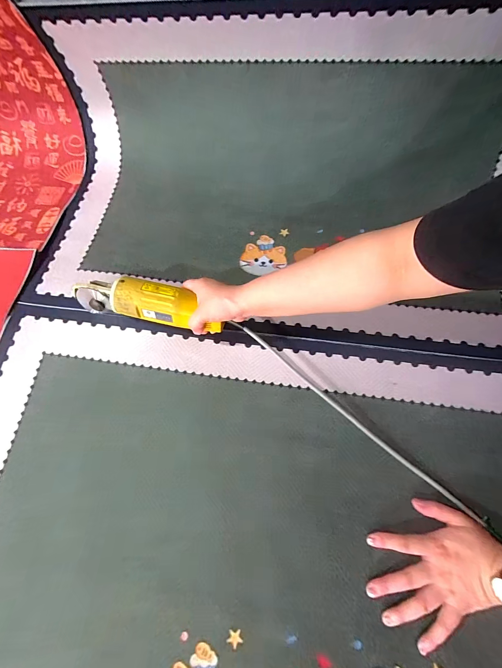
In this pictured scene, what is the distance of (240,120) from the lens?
539mm

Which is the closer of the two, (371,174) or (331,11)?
(331,11)

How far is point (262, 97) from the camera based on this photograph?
509 mm

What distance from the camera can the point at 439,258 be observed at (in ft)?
0.858

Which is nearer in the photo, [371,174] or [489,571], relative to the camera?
[489,571]

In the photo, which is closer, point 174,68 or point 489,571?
point 489,571

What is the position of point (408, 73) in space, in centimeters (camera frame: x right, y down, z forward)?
(24.9, -41.3, 45.1)

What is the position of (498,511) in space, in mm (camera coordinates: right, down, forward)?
(323, 232, 371)

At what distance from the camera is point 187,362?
453mm

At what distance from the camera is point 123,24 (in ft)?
1.439

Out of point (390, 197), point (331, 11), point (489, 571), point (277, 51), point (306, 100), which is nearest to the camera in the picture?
point (489, 571)

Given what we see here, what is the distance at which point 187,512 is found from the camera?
37.6cm

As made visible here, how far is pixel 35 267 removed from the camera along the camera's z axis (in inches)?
20.21

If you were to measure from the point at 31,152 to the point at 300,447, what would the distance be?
798mm

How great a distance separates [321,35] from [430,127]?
9.25 inches

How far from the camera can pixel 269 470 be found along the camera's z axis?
15.55 inches

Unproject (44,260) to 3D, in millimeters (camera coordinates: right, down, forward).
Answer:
(-377, -134, 519)

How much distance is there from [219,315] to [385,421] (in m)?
0.282

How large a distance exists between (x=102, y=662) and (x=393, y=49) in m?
0.910

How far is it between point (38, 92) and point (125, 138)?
0.571 feet

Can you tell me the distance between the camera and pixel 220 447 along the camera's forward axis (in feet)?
1.334

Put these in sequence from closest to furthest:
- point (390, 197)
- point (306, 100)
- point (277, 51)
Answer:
point (277, 51) < point (306, 100) < point (390, 197)

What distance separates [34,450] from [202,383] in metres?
0.259
